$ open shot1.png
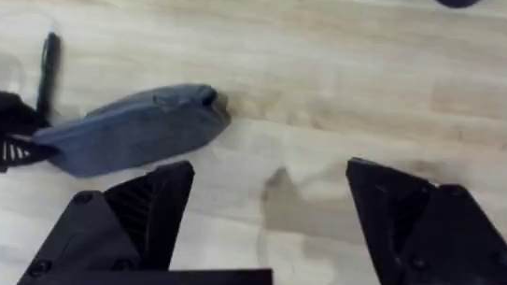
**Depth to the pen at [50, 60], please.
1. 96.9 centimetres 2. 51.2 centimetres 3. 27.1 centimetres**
2

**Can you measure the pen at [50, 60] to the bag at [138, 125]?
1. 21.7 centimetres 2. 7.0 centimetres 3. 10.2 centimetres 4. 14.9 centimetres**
1

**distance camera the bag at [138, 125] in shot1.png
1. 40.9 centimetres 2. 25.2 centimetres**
1

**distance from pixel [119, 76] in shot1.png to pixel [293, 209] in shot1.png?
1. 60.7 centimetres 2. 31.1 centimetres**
2

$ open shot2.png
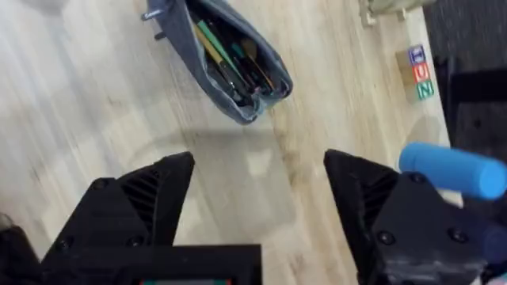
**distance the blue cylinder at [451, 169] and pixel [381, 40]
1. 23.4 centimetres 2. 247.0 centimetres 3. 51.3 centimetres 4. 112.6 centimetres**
1

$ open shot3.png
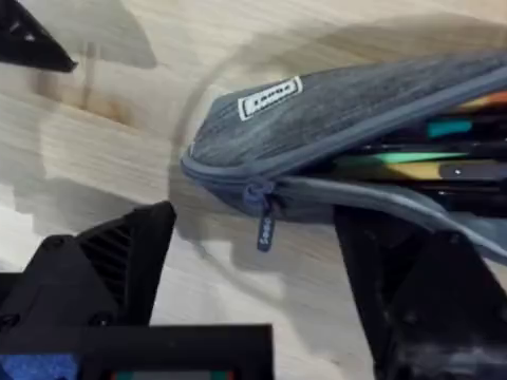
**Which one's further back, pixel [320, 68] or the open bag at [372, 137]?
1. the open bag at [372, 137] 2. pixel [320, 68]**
2

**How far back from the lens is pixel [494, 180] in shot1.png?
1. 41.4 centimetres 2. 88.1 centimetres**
1

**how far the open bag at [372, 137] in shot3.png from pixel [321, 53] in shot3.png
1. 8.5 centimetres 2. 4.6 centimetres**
1

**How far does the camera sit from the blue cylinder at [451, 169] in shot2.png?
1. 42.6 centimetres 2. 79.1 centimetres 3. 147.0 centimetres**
1

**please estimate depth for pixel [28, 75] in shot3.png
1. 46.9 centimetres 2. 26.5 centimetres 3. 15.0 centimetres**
2

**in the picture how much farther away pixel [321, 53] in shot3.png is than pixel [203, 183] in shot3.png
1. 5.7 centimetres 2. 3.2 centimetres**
2

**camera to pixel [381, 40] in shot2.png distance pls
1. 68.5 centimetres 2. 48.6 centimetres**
2

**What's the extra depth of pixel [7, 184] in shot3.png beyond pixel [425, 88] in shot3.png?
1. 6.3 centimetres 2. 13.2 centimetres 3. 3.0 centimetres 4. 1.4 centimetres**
2

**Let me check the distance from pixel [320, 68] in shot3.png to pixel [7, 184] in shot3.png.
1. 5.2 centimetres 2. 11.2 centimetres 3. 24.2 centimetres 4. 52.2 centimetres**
3

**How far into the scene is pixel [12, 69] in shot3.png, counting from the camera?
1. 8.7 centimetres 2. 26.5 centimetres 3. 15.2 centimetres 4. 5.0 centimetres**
2

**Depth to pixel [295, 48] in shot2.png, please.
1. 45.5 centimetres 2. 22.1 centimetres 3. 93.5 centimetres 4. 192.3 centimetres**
1

